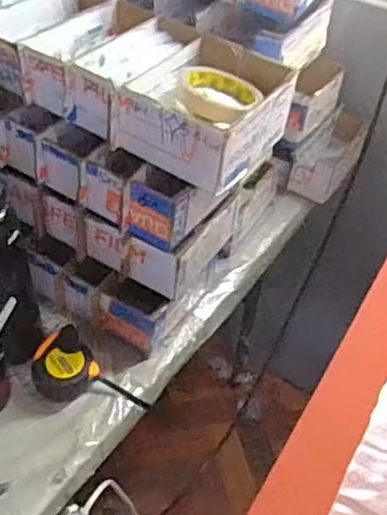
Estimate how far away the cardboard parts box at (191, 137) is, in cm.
68.0
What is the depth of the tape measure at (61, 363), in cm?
73.6
